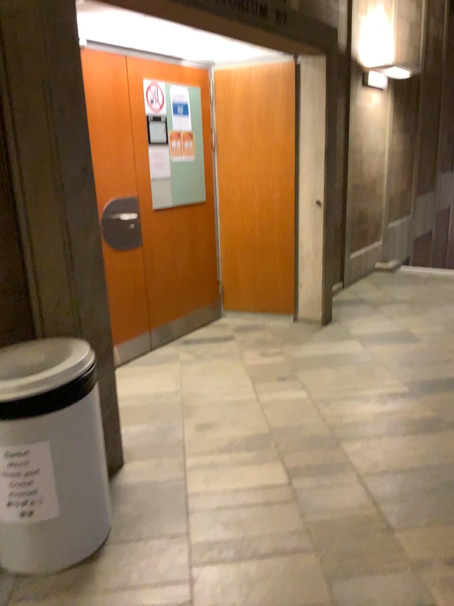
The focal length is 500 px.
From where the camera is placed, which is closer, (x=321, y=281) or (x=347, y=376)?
(x=347, y=376)

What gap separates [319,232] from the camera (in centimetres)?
411

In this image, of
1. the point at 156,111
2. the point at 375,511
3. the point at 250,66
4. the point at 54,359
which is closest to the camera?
the point at 54,359

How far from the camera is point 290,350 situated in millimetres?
3842

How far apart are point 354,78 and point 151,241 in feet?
8.95

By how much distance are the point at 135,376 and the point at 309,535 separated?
6.10 ft

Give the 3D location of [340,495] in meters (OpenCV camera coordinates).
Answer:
(0.49, 0.85, 2.15)

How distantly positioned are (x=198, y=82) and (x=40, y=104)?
231cm

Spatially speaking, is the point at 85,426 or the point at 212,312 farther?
the point at 212,312

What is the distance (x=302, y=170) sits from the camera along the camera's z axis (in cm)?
393

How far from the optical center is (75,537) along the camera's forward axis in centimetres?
178

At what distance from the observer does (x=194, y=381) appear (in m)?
3.38

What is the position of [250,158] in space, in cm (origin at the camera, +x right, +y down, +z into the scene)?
(20, -112, 411)

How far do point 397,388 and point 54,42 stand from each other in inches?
102

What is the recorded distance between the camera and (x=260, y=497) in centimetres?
216

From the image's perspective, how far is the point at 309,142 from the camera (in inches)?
153

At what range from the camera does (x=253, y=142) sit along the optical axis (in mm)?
4070

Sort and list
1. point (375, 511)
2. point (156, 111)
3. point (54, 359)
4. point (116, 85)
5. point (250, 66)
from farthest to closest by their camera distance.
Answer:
point (250, 66) > point (156, 111) > point (116, 85) > point (375, 511) > point (54, 359)

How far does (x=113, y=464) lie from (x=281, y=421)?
3.13 ft

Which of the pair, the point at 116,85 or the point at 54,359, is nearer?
the point at 54,359

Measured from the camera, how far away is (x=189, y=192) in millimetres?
4012

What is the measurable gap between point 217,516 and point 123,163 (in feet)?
7.62

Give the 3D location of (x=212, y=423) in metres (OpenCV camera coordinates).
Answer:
(-0.07, 0.71, 2.81)
